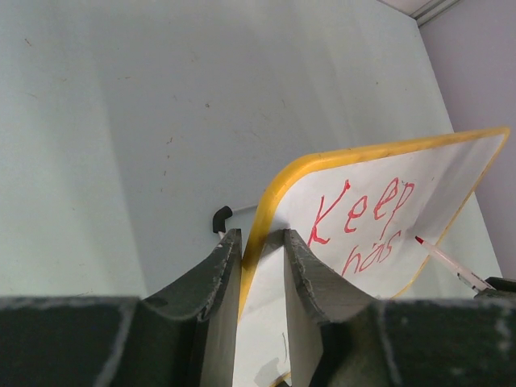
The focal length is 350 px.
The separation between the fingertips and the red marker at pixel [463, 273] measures 7.0 inches.
